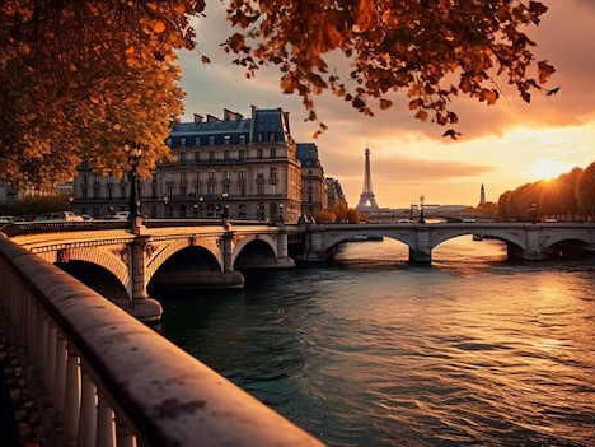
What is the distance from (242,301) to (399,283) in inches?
542

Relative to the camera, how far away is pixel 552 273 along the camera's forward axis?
50569 millimetres

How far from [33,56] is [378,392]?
13.0 metres

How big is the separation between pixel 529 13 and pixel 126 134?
17.8 meters

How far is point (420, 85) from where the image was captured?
6.52 metres

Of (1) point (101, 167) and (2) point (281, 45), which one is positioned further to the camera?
(1) point (101, 167)

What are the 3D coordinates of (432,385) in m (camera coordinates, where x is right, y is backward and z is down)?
(4.31, -18.05, 5.14)

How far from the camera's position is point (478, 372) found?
1937cm

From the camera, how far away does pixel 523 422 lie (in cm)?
1518

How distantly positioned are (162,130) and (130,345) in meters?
20.6

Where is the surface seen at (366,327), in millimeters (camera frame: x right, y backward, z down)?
(3287, -26956, 4938)

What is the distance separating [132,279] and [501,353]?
17080mm

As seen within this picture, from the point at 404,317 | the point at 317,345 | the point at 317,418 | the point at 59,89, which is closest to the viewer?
the point at 59,89

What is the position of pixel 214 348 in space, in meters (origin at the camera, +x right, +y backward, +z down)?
(-3.48, -24.12, 5.23)

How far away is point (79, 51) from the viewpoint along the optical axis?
10.8m

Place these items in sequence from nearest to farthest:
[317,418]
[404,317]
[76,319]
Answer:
[76,319] → [317,418] → [404,317]

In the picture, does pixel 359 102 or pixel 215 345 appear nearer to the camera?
pixel 359 102

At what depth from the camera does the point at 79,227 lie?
24.0 metres

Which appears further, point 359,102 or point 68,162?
point 68,162

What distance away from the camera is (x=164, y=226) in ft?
126

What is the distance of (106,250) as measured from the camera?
80.8 ft

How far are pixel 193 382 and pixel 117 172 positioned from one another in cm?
2384

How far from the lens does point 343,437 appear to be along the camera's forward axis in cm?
1449
